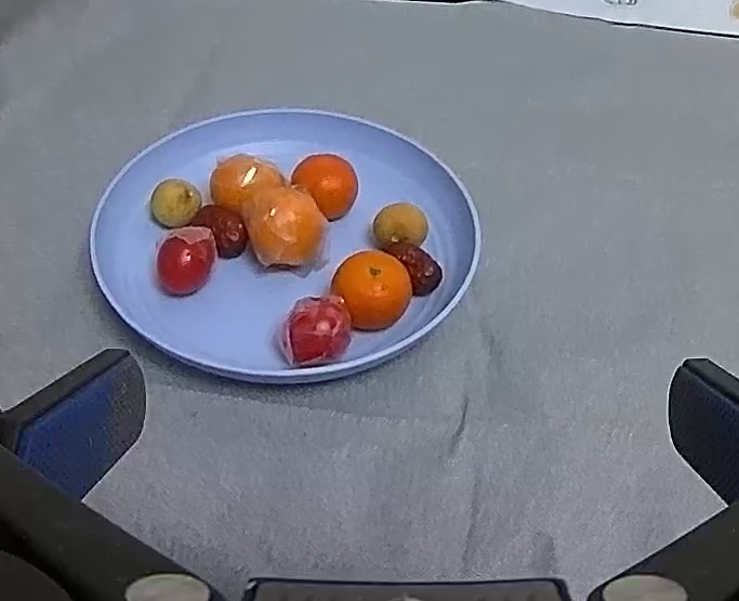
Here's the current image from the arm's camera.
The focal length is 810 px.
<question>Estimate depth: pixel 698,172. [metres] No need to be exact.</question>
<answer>0.48 m</answer>
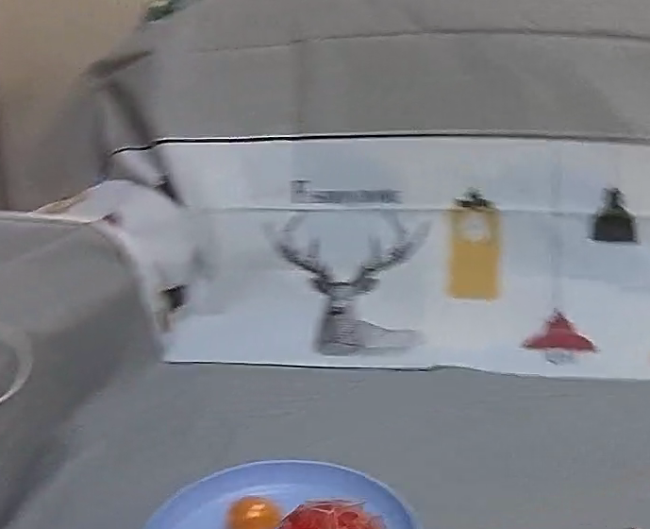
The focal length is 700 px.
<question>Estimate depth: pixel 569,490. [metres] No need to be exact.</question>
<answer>0.53 m</answer>
